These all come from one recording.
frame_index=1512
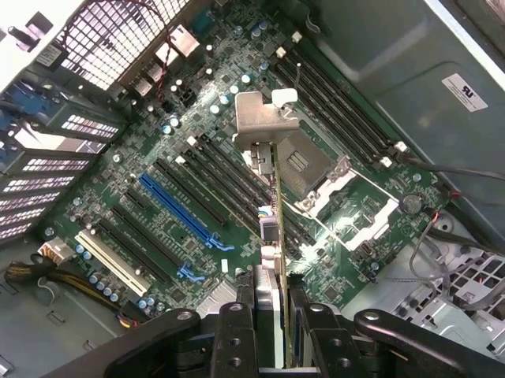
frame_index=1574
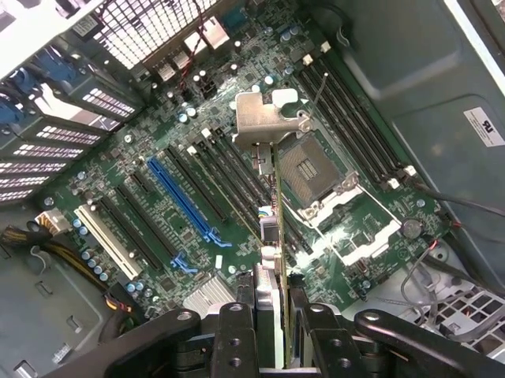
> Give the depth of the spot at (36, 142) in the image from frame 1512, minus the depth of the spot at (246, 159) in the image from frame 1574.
-105 mm
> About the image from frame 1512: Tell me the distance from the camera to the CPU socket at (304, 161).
approximately 306 mm
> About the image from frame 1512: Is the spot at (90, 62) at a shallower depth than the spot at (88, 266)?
yes
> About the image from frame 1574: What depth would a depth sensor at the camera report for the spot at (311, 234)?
approximately 314 mm
